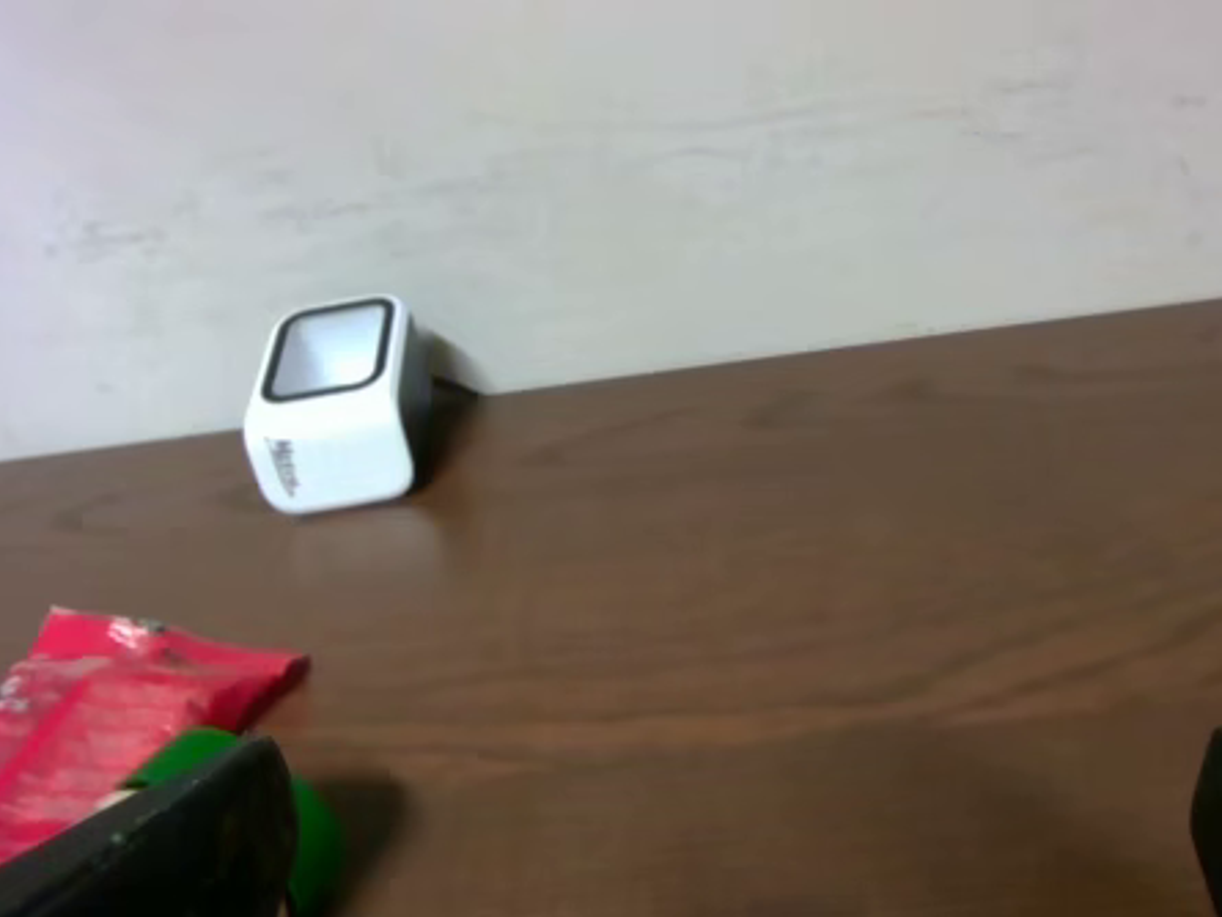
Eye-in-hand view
The white cube scanner at (341, 388): how wide (inches)? Number only. 4.0
Please identify which of the package at (122, 682) and the white cube scanner at (341, 388) is nearest the camera. package
